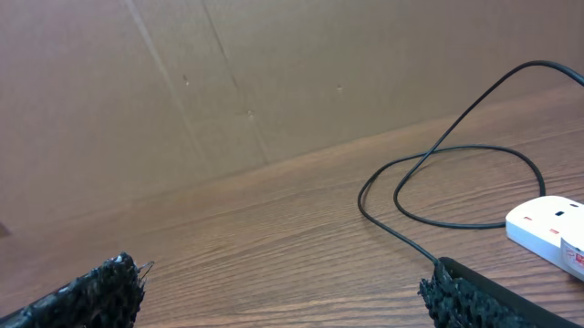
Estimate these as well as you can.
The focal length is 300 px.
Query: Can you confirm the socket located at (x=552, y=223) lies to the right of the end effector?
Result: yes
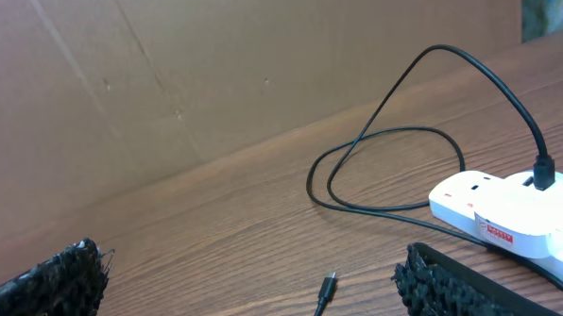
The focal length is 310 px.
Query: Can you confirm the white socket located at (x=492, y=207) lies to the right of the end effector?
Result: yes
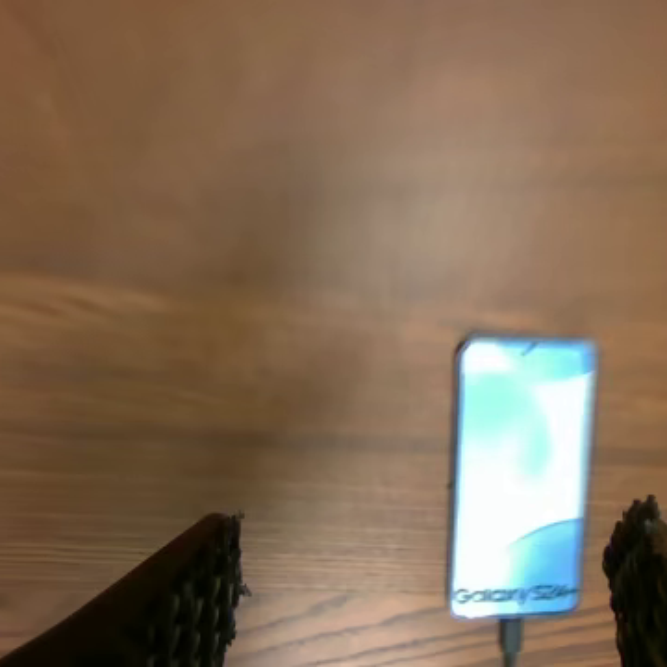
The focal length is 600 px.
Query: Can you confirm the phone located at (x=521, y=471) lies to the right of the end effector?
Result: yes
